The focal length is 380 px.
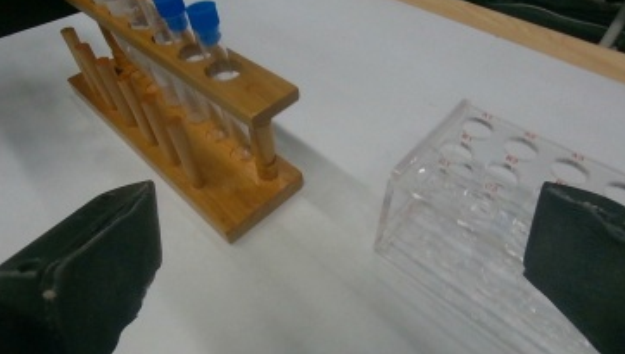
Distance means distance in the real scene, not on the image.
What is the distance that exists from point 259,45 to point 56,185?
0.236m

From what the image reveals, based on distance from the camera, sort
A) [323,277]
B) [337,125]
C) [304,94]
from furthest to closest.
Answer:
[304,94] → [337,125] → [323,277]

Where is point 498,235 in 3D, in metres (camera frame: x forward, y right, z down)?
(0.164, 0.080, 0.025)

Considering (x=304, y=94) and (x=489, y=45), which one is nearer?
(x=304, y=94)

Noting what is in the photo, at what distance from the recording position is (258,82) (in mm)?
210

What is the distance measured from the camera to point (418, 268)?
0.746 ft

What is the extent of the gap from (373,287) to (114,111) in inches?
9.75

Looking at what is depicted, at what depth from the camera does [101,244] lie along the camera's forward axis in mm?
61

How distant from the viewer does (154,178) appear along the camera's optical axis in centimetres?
27.6

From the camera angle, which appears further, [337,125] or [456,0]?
[456,0]

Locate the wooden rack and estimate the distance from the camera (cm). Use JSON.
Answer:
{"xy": [199, 113], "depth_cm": 28.7}

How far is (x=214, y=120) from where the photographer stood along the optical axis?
29.2 cm

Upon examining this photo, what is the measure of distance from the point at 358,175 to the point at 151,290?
6.19 inches

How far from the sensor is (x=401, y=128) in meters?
0.311

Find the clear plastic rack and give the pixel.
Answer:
[492,194]

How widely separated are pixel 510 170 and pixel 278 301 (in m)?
0.141

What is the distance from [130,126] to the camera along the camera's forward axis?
0.960 ft

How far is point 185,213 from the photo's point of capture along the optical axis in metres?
0.256

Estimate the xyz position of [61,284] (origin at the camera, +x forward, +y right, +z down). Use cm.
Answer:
(5.3, -3.6, 1.5)
